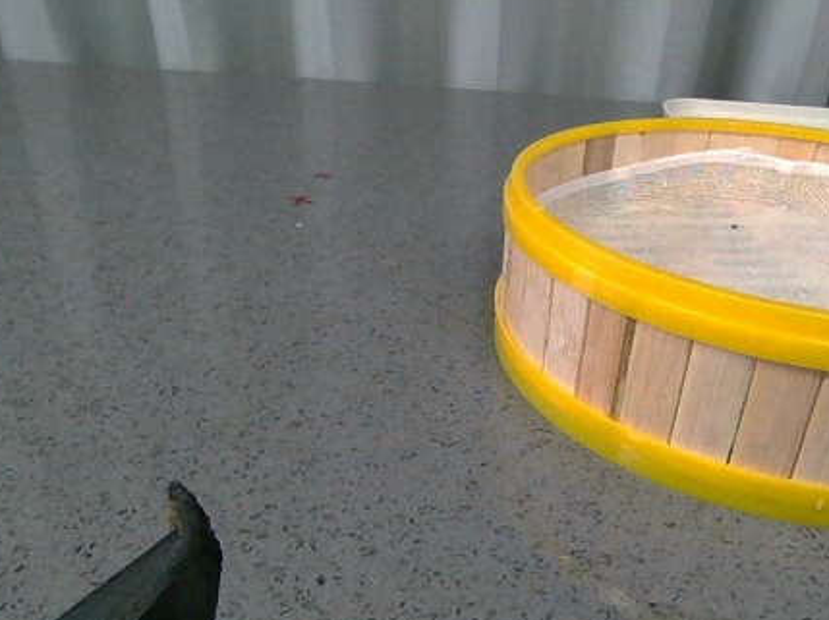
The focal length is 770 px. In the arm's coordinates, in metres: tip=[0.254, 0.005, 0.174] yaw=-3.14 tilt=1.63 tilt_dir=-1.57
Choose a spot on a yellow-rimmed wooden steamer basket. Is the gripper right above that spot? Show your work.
Yellow-rimmed wooden steamer basket: pixel (760, 404)
Going straight down, the gripper lands: below the picture
Gap right in the picture ≈ 0.072 m
Gap up in the picture ≈ 0.102 m
Picture right, in the arm's axes = (cos(yaw), sin(yaw)) = (cos(-3.14), sin(-3.14)) = (-1.000, -0.002)
Picture up, in the arm's axes = (-sin(yaw), cos(yaw)) = (0.002, -1.000)
Move = gap right × picture right + gap up × picture up = 0.072 × (-1.000, -0.002) + 0.102 × (0.002, -1.000) = (-0.072, -0.102) m
New position = tip + move = (0.254, 0.005) + (-0.072, -0.102) = (0.182, -0.097) m
Distance to move = √((-0.072)² + (-0.102)²) = 0.125 m
Lined up (within 0.02 m)? 0.125 ≥ 0.02, so no
